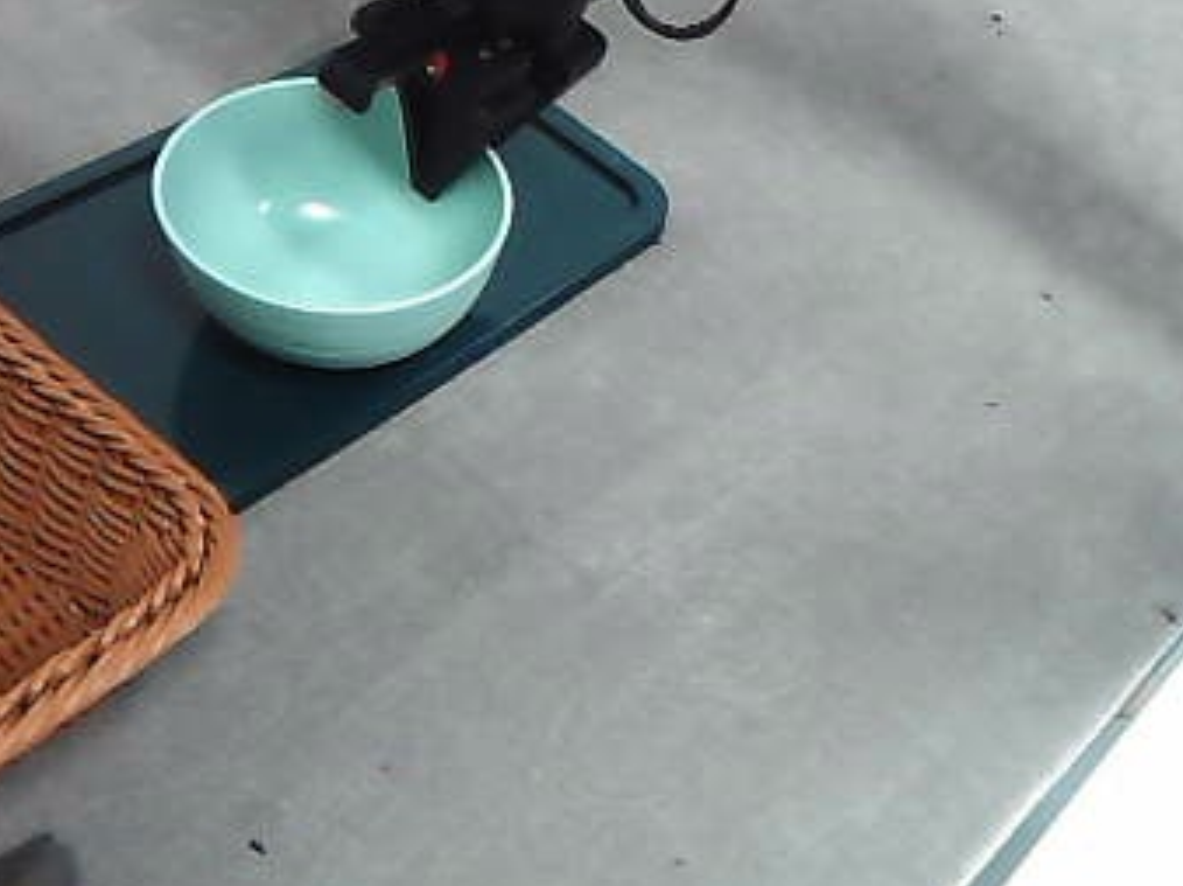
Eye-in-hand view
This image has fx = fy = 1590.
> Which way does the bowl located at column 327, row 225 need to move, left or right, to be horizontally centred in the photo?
right
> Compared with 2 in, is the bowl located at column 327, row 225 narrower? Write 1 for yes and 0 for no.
0
